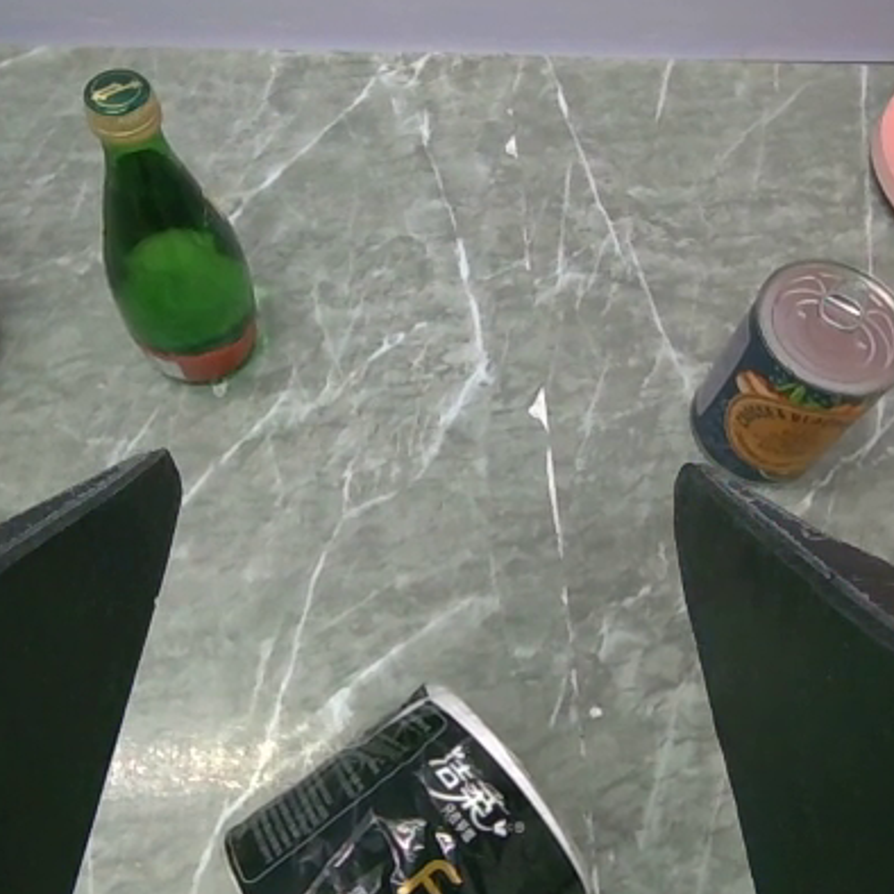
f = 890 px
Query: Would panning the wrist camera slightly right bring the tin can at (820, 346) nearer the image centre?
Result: yes
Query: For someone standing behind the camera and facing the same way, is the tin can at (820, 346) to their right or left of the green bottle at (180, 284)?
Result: right
